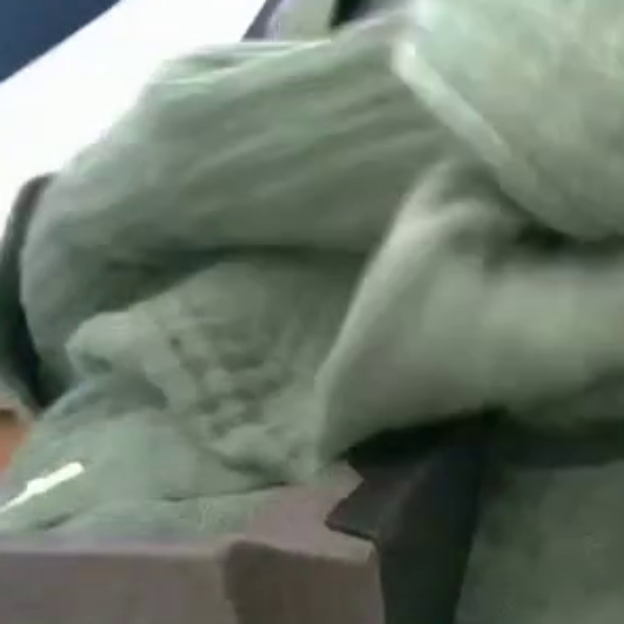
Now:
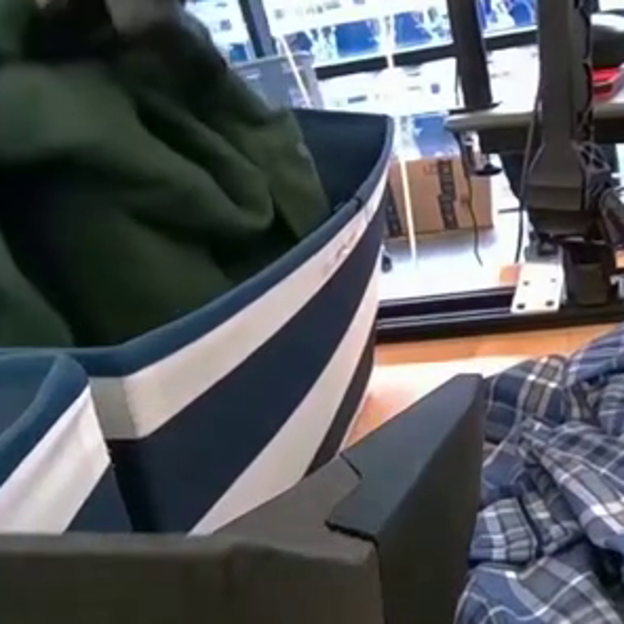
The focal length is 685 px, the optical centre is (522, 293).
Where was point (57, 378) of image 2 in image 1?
out of view
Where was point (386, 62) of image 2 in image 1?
out of view
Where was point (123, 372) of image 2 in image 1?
out of view
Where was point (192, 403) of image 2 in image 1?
out of view
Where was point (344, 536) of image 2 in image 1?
on the gripper
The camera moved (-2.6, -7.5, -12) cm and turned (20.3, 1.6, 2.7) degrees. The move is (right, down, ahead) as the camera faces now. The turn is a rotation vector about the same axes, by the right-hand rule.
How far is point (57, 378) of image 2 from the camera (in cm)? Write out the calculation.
Match in image 1: out of view, so can't triangulate
Depth by eye ≈ 19.7 cm
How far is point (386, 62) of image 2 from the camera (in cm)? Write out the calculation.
Match in image 1: out of view, so can't triangulate
Depth by eye ≈ 300.0 cm
